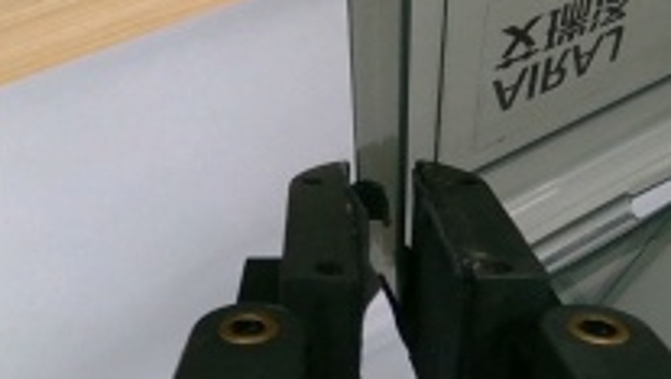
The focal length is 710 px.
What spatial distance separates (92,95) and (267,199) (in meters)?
0.056

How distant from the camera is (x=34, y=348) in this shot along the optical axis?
0.142 meters

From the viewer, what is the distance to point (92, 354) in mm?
142

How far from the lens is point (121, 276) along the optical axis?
153 millimetres

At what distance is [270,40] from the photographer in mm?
197

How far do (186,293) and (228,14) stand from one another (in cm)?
8.9

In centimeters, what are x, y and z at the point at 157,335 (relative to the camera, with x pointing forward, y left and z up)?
(14.5, 3.7, -3.0)

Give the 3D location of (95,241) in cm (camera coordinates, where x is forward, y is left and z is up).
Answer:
(15.7, 5.4, -1.2)

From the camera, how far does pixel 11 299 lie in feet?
0.486

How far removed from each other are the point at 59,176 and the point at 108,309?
0.127ft

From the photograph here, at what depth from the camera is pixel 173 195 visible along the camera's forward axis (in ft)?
0.544

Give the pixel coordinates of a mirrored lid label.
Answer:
(565, 46)

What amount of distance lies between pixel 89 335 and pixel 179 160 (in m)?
0.048

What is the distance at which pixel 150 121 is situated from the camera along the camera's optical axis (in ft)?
0.586

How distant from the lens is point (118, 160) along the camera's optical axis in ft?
0.561
